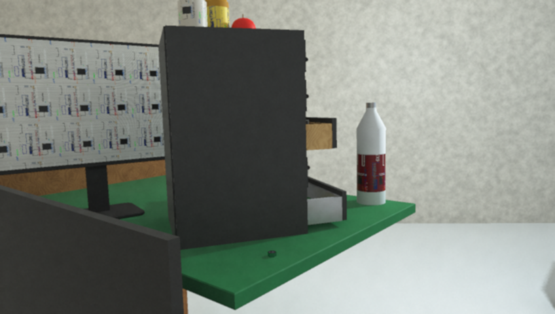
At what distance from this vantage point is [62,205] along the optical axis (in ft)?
2.609

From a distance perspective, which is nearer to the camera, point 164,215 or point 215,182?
point 215,182

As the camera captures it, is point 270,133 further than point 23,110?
No

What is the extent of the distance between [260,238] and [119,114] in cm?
59.7

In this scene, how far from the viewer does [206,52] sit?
87.5 centimetres

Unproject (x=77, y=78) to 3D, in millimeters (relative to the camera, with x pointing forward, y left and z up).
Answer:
(1153, 558, 220)

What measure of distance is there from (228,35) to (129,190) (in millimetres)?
937

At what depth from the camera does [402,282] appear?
2608 millimetres

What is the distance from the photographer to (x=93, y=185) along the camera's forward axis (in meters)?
1.209

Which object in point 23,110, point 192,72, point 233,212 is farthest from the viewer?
point 23,110

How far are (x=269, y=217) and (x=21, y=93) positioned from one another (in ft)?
2.393

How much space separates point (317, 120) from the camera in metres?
1.088

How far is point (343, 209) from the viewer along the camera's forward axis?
3.412ft

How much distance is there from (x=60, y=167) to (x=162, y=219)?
0.317 m

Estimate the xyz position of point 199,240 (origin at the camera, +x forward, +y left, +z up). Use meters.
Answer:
(0.912, 0.173, -0.184)

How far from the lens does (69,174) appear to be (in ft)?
5.315

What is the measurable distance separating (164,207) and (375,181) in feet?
2.162

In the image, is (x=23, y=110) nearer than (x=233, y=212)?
No

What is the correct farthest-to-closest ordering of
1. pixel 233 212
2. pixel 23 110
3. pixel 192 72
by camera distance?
pixel 23 110
pixel 233 212
pixel 192 72

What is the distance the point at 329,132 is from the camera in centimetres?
100.8

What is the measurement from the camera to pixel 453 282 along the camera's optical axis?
8.522 ft

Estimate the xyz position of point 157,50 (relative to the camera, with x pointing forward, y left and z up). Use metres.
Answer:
(1.273, 0.370, 0.330)

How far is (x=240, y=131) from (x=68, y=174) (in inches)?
40.32
